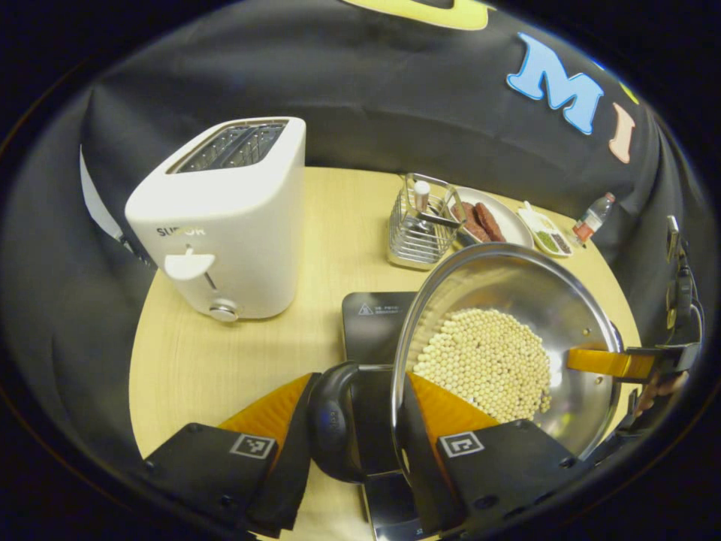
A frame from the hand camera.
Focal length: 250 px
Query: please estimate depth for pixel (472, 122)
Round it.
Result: 37 centimetres
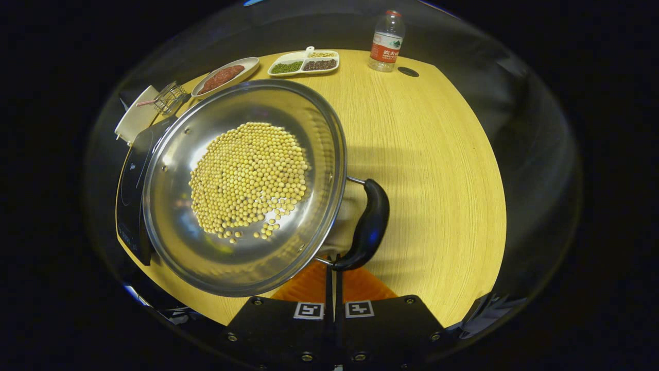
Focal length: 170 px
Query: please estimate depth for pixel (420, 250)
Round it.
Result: 16 centimetres
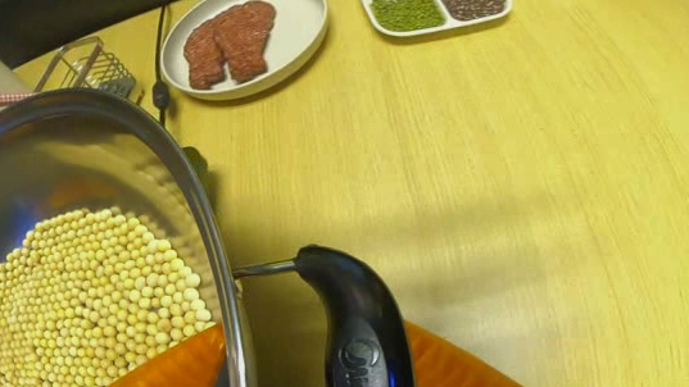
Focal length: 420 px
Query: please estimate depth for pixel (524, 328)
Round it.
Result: 25 centimetres
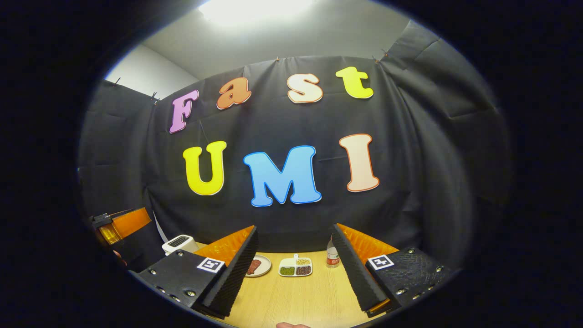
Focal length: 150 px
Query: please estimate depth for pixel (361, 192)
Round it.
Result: 63 centimetres
